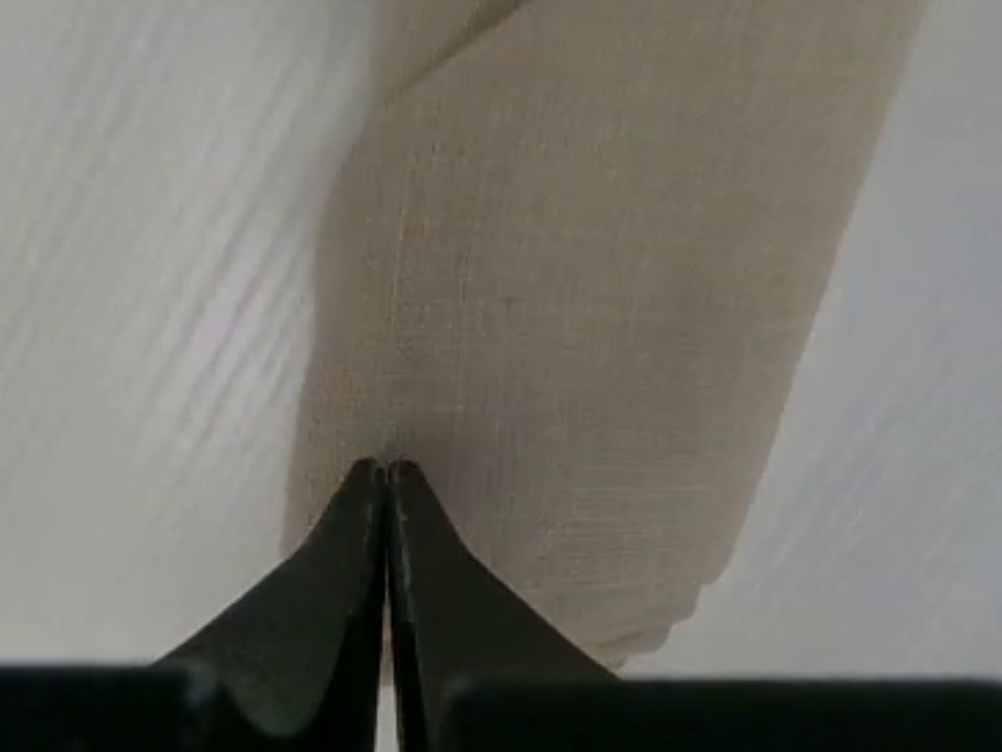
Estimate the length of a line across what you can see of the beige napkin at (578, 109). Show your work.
True size ≈ 7.9 cm
Endpoints: (387, 52), (853, 193)
Apparent size = √((853 - 387)² + (193 - 52)²) = 487 px
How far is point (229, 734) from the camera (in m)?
0.04
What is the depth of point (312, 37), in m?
0.17
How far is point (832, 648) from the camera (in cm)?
19.9
